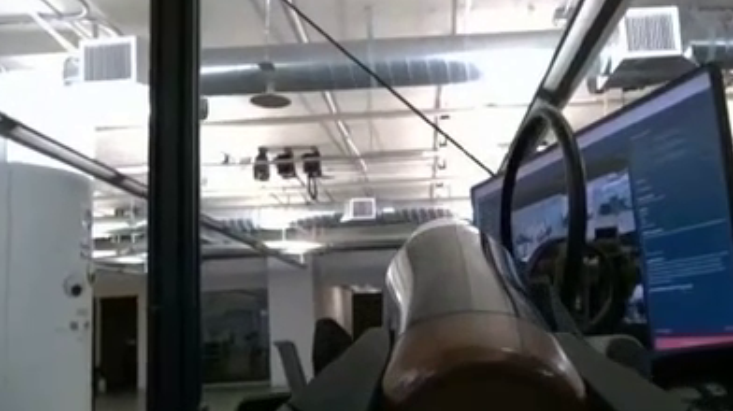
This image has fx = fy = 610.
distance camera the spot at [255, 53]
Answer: approx. 298cm
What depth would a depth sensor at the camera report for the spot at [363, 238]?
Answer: approx. 517cm
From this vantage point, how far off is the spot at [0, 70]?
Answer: approx. 368cm
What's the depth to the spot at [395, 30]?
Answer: approx. 364cm
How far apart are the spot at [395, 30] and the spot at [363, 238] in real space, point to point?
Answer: approx. 202cm
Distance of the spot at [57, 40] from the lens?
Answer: approx. 349cm
